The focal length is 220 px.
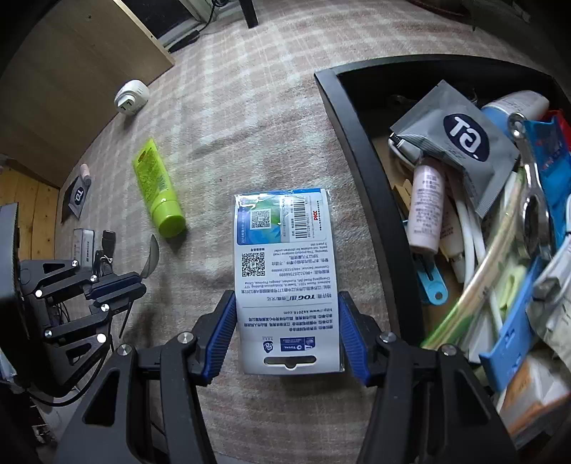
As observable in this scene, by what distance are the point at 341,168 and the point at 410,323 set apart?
11.9cm

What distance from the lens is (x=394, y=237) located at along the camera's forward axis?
0.096 metres

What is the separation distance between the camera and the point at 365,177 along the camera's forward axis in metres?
0.102

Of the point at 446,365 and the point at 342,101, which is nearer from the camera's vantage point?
the point at 446,365

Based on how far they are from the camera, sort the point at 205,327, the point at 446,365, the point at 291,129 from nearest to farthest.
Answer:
the point at 446,365 → the point at 205,327 → the point at 291,129

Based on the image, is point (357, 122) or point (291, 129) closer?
point (357, 122)

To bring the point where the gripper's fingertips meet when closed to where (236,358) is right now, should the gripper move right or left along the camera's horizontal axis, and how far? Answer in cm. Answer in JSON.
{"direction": "left", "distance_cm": 4.4}

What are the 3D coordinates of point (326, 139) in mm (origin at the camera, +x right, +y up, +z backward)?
(33, 78, -166)

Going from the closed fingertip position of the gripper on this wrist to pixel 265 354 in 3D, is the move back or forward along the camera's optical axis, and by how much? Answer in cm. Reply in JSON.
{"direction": "back", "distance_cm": 1.9}

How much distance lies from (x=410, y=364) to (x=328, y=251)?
0.073 meters

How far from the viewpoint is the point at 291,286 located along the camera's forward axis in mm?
116

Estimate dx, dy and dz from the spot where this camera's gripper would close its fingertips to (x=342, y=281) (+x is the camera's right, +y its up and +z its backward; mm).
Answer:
(39, 4, -22)

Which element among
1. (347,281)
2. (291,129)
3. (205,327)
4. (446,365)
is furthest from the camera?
(291,129)

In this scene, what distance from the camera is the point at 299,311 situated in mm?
113

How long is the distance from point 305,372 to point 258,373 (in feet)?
0.088

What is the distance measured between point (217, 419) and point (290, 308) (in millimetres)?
181

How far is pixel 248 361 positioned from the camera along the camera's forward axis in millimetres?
110

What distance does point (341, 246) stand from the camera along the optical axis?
0.506 feet

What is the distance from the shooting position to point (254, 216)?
12.6 centimetres

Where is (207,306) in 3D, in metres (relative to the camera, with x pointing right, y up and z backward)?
(-0.070, -0.062, -0.178)

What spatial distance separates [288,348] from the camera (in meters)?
0.109

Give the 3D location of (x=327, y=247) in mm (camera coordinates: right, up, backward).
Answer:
(22, -7, -118)

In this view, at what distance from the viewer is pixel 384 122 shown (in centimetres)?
15.1

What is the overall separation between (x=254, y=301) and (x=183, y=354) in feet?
0.183

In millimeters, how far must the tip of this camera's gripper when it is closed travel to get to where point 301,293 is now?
17

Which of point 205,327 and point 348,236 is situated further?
point 348,236
